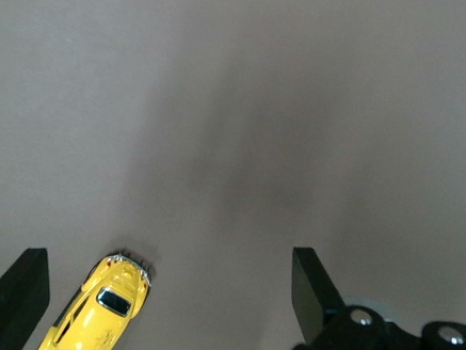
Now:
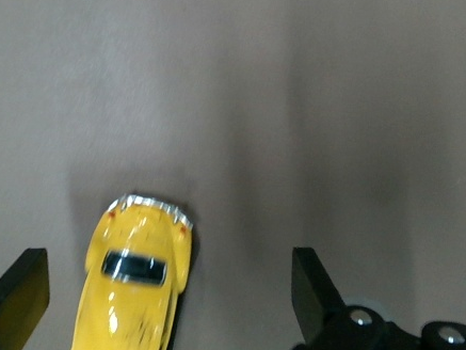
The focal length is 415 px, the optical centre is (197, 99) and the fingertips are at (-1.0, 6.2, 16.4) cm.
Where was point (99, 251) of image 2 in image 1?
[94, 282]
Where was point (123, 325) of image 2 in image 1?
[97, 332]
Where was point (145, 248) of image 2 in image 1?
[121, 290]
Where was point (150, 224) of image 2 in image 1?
[128, 276]
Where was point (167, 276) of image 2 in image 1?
[129, 312]
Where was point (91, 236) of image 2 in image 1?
[91, 270]
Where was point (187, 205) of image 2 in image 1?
[152, 265]
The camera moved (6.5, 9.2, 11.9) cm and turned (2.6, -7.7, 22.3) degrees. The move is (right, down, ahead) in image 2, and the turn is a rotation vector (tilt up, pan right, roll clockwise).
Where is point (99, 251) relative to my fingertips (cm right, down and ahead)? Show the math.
Same point in image 1: (94, 282)
Lens distortion: small
Without the rotation = (94, 282) rotated by (-2.6, 7.7, -22.3) degrees = (229, 317)
Shift in x = 229 - 99 = 130 px
Pixels from centre = 229 - 197 = 32 px
Depth = (focal length * move right - pixels from centre * move ahead) / shift = (415 * 6.5 - 32 * 11.9) / 130 = (2697.5 - 380.8) / 130 = 2316.7 / 130 = 17.8 cm
Right of the camera = (x - centre x) * depth / focal length = (99 - 197) * 17.8 / 415 = -4.2 cm
Down from the camera = (y - centre y) * depth / focal length = (251 - 99) * 17.8 / 415 = 6.5 cm
Offset = (right, down, depth) - fingertips = (-4.2, 6.5, 17.8) - (-1.0, 6.2, 16.4) = (-3.2, 0.3, 1.4) cm
Would closing now pinch that exact spot? maybe
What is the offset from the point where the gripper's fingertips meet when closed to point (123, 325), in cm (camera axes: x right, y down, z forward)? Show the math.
Same point in image 1: (97, 332)
Lens distortion: small
Without the rotation = (97, 332) rotated by (-2.6, 7.7, -22.3) degrees = (252, 365)
Shift in x = 252 - 123 = 129 px
Pixels from centre = 252 - 197 = 55 px
Depth = (focal length * move right - pixels from centre * move ahead) / shift = (415 * 6.5 - 55 * 11.9) / 129 = (2697.5 - 654.5) / 129 = 2043 / 129 = 15.8 cm
Right of the camera ≈ -2.9 cm
Down from the camera ≈ 8.7 cm
Offset = (right, down, depth) - fingertips = (-2.9, 8.7, 15.8) - (-1.0, 6.2, 16.4) = (-1.9, 2.5, -0.6) cm
Would closing now pinch that exact spot? no
